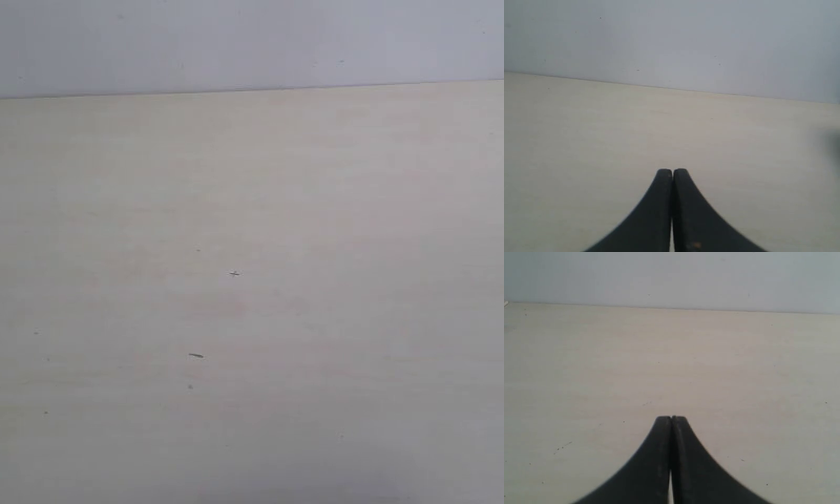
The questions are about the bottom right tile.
Of the bare table near (740, 367) and pixel (829, 459), the camera is farther from the bare table near (740, 367).
Pixel (568, 419) has a depth from the camera of 35.2 centimetres.
Straight-line distance, pixel (829, 459) to the bare table near (740, 367): 20.0 centimetres.
The range from the camera to pixel (798, 378) is 44.7 centimetres.
Along the camera's viewing axis, pixel (628, 406) is 37.7 centimetres out.
Pixel (770, 353) is at a depth of 51.1 centimetres.
Relative to the camera, pixel (655, 286) sits at a depth of 63.7 centimetres.
